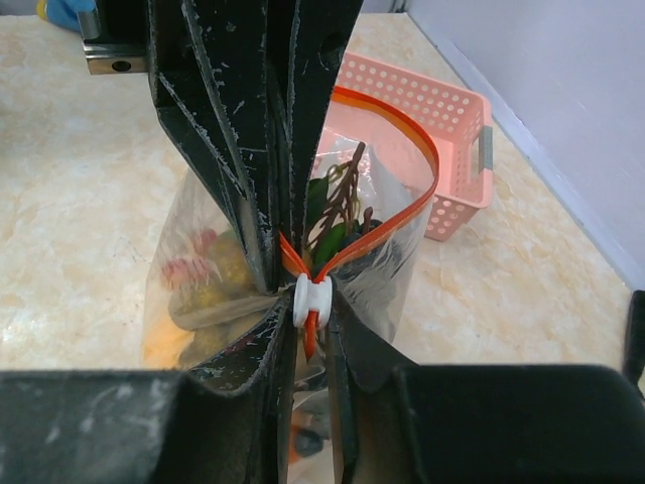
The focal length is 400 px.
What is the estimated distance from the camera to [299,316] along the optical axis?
122 mm

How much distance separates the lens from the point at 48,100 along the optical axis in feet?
1.612

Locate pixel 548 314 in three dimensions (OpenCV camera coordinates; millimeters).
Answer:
(264, 80, 457)

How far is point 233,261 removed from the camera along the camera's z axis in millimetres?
183

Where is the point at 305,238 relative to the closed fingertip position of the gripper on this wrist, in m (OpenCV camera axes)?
(-0.003, -0.023, 0.006)

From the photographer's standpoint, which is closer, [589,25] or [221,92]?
[221,92]

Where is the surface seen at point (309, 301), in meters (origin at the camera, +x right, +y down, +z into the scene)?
(-0.004, 0.018, 0.124)

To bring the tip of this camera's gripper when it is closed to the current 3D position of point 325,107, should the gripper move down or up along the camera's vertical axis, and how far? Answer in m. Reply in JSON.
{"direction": "up", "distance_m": 0.059}

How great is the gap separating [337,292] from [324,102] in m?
0.064

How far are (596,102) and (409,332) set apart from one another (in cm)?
42.3

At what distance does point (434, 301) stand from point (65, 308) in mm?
369

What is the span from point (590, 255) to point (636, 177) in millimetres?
114

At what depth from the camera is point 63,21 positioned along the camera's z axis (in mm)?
550

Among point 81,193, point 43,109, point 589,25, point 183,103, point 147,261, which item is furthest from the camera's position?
point 589,25

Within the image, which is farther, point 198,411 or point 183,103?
point 183,103

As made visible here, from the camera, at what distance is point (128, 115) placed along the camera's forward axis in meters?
0.502

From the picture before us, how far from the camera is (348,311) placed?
119 millimetres

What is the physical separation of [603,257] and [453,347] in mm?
282

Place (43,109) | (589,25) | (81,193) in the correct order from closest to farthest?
(81,193)
(43,109)
(589,25)

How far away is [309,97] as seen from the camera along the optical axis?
107 mm

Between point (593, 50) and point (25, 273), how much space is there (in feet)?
2.376

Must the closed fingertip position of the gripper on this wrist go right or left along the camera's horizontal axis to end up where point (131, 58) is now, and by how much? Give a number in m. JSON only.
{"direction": "left", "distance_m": 0.061}

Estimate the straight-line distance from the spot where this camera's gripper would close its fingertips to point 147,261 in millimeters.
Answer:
304

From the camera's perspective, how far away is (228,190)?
5.39 inches

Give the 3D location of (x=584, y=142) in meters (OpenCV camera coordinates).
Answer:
(0.376, -0.147, 0.561)

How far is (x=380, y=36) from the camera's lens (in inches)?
28.60

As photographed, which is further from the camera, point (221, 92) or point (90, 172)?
point (90, 172)
